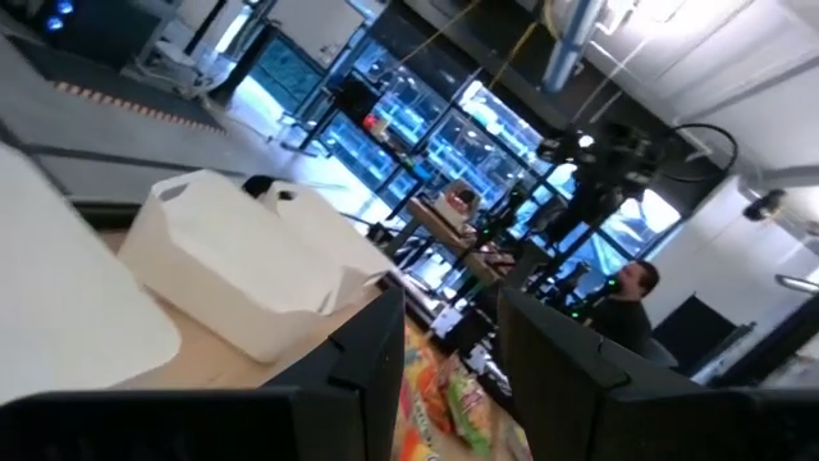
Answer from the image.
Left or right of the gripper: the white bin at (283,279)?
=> Left.
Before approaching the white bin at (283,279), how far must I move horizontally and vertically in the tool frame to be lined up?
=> Left by 6.5in, down by 6.3in.
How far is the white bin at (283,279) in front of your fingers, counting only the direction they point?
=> Approximately 13.5in.
